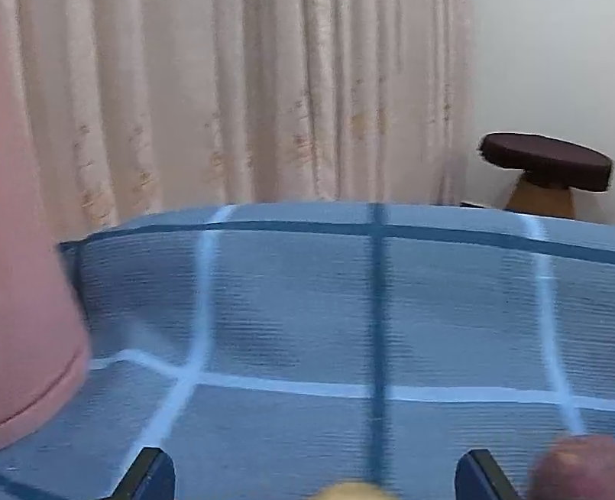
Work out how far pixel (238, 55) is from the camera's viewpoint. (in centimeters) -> 113.1 centimeters
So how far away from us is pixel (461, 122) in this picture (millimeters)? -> 2304 millimeters
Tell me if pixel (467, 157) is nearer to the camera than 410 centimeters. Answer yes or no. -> Yes
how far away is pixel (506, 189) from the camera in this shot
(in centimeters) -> 242.2 centimeters
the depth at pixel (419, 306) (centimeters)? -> 26.4 centimeters
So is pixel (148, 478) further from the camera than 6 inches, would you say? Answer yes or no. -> No
